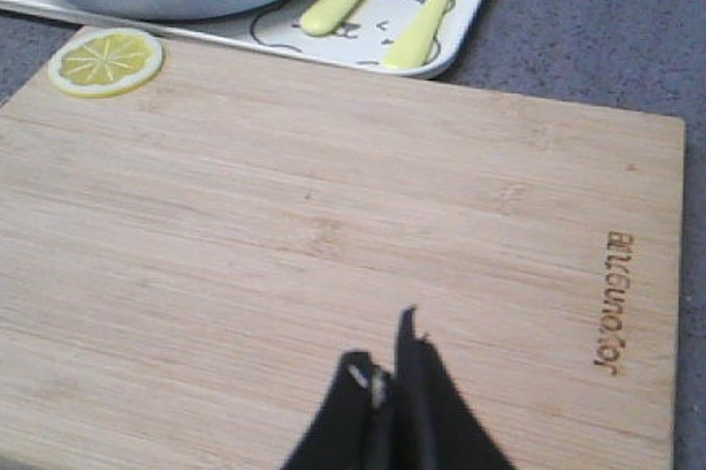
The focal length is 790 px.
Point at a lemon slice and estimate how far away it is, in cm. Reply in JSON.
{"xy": [107, 63], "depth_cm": 42.2}
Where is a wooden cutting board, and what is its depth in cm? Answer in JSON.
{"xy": [113, 314], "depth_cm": 30.9}
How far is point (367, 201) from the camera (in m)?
0.35
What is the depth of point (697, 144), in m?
0.40
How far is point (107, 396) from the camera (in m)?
0.28
